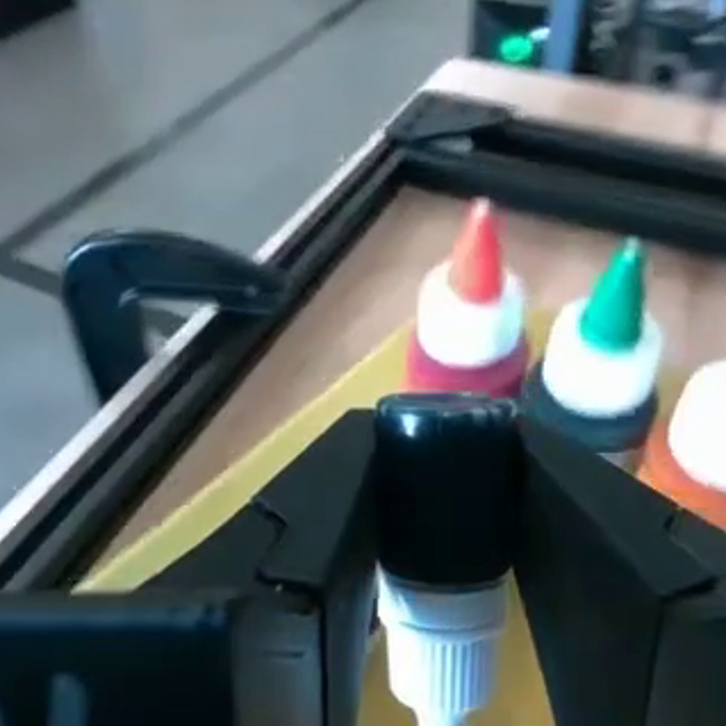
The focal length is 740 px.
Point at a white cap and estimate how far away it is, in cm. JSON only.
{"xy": [442, 624], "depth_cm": 9.5}
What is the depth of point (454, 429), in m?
0.091
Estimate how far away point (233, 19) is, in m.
3.109
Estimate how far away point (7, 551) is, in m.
0.227
